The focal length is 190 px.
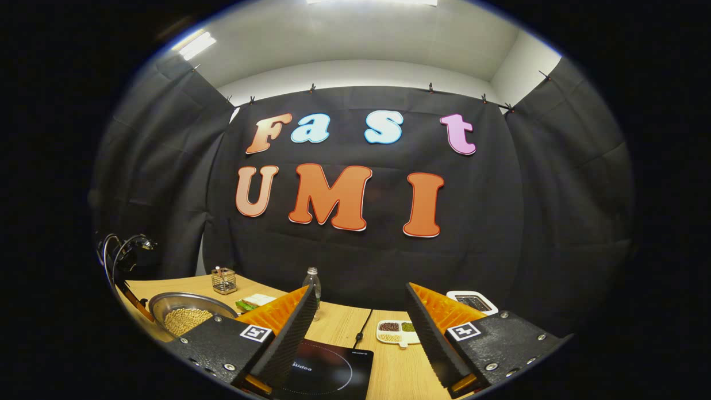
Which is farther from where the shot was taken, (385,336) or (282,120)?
(282,120)

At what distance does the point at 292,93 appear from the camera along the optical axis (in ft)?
3.447

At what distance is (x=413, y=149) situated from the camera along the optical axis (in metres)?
0.772

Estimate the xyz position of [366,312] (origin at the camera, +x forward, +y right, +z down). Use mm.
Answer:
(625, 46, 524)

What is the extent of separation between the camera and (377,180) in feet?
2.550

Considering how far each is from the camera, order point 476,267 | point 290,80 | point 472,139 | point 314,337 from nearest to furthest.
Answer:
point 314,337, point 476,267, point 472,139, point 290,80

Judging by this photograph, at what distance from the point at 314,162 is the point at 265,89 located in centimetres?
147.2

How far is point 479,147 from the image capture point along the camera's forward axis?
0.728 m

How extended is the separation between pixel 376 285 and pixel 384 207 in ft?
1.294

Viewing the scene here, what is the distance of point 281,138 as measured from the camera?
36.00 inches

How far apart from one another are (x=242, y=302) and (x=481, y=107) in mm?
1638

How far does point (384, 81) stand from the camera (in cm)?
125.5

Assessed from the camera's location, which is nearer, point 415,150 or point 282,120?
point 415,150

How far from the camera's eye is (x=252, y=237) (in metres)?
0.853

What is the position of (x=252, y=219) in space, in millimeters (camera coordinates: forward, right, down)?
(864, -551, 112)

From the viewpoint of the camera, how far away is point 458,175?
2.381ft

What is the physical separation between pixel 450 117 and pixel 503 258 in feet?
2.806

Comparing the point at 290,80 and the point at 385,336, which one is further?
the point at 290,80

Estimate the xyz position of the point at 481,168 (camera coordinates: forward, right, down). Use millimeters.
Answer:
(707, 595, -176)

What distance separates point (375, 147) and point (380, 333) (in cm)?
83.9

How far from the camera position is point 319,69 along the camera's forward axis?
51.83 inches

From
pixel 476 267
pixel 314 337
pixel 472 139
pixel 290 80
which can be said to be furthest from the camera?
pixel 290 80

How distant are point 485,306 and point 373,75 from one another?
186.1 cm
